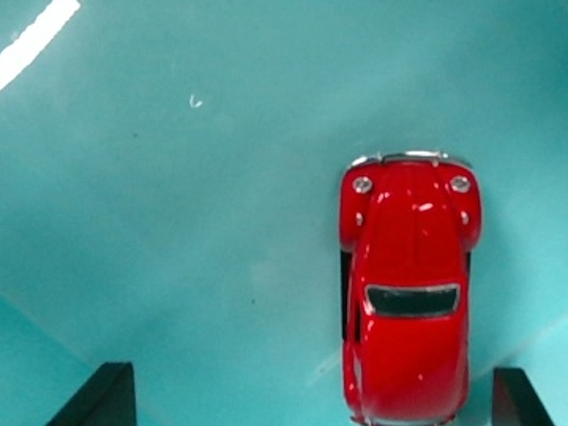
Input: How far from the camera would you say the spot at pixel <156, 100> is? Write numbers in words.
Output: twenty centimetres
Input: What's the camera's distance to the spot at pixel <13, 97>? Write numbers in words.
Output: twenty-one centimetres
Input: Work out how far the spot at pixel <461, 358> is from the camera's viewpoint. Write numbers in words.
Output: twenty centimetres
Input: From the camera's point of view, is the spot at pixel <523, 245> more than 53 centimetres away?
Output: no
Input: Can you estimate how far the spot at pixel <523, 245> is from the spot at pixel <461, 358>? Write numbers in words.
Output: five centimetres
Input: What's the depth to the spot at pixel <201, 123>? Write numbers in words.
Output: twenty-one centimetres
